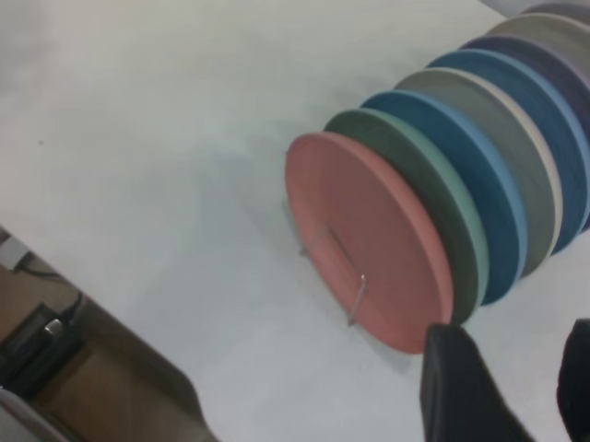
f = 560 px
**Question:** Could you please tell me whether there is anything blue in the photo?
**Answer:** Yes, there is.

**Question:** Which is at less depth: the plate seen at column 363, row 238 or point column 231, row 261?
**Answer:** plate seen at column 363, row 238

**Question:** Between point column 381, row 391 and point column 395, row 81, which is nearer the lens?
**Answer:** point column 381, row 391

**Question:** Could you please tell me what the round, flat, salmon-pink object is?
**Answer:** It is a plate.

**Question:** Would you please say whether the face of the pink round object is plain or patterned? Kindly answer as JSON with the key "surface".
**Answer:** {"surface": "plain"}

